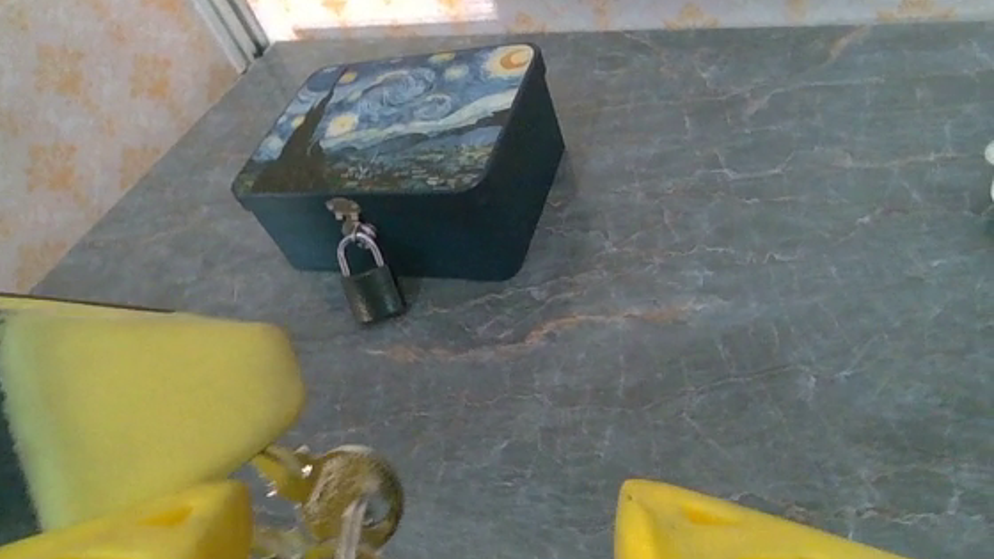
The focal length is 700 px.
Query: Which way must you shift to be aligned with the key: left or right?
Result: Left.
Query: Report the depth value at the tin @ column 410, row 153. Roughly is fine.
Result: 381mm.
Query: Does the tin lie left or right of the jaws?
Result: Left.
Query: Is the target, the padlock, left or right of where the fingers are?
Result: Left.
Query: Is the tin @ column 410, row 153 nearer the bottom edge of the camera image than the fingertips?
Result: No.
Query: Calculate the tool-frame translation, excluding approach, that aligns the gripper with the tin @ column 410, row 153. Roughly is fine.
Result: Left: 13mm / down: 45mm.
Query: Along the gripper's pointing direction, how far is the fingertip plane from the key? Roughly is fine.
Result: 14mm.
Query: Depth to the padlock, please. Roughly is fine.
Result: 397mm.
